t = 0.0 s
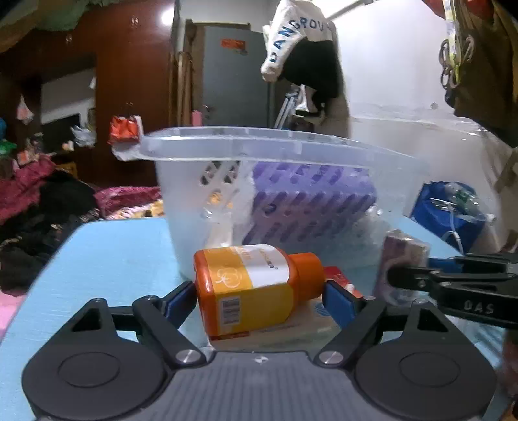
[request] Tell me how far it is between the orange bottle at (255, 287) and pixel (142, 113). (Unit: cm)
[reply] 237.4 centimeters
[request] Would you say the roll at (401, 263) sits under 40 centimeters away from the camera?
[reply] Yes
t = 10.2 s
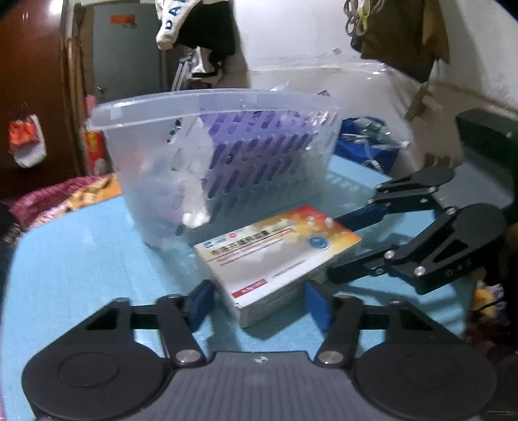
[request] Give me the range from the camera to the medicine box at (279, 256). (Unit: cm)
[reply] 16.7 centimeters
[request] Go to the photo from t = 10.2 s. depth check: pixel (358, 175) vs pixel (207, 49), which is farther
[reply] Pixel (207, 49)
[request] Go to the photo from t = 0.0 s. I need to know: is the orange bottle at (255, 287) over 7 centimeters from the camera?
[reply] Yes
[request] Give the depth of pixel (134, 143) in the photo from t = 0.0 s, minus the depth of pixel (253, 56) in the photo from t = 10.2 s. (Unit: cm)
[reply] 90.9 centimeters
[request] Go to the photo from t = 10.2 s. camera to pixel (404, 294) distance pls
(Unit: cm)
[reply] 17.3 centimeters
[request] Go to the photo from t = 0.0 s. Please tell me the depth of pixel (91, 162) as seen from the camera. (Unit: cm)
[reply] 196.5 centimeters
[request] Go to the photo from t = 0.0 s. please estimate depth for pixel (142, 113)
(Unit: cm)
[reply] 190.5 centimeters
